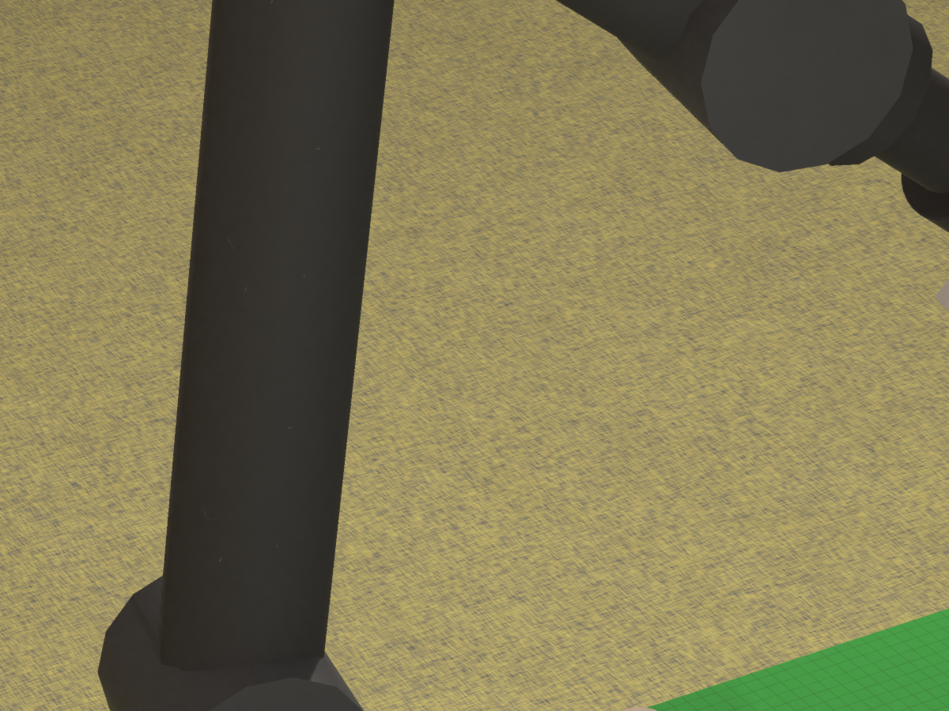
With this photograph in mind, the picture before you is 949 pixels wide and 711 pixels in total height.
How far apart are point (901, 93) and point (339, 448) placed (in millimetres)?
270

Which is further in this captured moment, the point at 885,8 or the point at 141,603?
the point at 141,603

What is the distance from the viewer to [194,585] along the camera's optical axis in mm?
1675

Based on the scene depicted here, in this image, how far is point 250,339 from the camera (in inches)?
63.68

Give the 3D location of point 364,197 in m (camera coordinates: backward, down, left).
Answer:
(-1.610, -0.063, 0.044)

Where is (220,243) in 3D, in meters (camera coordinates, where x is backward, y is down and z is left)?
(-1.608, -0.044, 0.100)

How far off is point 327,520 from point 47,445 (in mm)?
2142

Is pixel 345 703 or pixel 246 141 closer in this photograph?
pixel 246 141

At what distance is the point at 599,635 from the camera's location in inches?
138.26

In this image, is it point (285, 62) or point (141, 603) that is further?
point (141, 603)

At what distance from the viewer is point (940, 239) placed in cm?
419.1

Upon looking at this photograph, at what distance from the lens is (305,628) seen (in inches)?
66.52

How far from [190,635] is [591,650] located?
5.984 ft

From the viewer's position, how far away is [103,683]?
175.4 centimetres

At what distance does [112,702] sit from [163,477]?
1.999 meters

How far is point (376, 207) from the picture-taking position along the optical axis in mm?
4239

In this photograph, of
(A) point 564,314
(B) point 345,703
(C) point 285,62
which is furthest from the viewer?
(A) point 564,314

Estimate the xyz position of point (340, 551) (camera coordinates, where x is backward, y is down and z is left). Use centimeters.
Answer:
(-362.8, 17.5, 11.9)

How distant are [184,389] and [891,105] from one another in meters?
0.307

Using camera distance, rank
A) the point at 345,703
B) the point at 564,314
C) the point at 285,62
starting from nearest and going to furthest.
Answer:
1. the point at 285,62
2. the point at 345,703
3. the point at 564,314

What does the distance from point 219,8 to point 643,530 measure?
212.8cm

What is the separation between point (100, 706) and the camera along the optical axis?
11.164 ft

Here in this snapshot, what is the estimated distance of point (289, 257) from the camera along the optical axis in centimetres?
160.1
